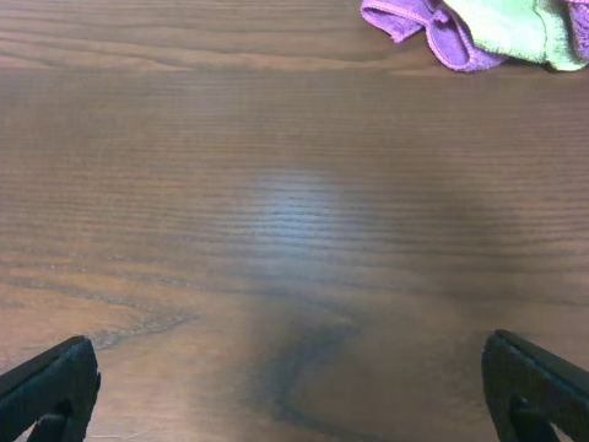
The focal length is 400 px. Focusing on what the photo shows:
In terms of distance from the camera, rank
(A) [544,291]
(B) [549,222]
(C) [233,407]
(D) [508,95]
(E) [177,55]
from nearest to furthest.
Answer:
(C) [233,407]
(A) [544,291]
(B) [549,222]
(D) [508,95]
(E) [177,55]

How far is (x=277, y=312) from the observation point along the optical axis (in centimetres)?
19.5

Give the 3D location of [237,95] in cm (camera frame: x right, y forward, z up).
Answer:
(-3.9, 27.2, 8.6)

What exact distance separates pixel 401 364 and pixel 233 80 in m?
0.212

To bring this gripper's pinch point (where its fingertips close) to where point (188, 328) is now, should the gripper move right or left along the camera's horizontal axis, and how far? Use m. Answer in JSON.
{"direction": "left", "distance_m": 0.048}

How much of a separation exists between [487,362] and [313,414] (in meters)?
0.102

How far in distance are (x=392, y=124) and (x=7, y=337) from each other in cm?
24.4

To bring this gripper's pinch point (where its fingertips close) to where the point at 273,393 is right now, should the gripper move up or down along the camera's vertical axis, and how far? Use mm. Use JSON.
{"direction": "down", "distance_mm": 42}

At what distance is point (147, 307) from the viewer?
19.5 cm

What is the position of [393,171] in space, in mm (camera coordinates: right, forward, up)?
(59, 239, 30)

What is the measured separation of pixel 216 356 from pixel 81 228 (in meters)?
0.107

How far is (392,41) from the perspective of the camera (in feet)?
0.989

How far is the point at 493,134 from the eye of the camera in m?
0.254

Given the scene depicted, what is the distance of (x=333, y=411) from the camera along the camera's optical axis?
17.3 centimetres

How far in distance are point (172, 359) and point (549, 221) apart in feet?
0.689

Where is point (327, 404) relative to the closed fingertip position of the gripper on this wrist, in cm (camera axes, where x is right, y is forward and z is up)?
(1.8, 7.9, -4.6)

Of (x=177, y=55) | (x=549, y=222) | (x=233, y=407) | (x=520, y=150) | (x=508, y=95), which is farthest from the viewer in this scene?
(x=177, y=55)

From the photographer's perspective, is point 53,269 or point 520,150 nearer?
point 53,269

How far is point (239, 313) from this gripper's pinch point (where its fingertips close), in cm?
10.2

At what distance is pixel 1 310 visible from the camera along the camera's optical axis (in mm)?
194

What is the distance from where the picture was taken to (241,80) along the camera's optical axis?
0.916 feet

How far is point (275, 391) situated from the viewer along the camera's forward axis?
0.177 metres

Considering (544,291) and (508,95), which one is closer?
(544,291)

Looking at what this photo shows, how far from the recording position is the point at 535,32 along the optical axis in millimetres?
266

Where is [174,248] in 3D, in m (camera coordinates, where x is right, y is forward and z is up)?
(-0.064, 0.212, -0.015)

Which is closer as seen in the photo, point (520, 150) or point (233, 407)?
point (233, 407)

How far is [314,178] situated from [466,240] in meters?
0.090
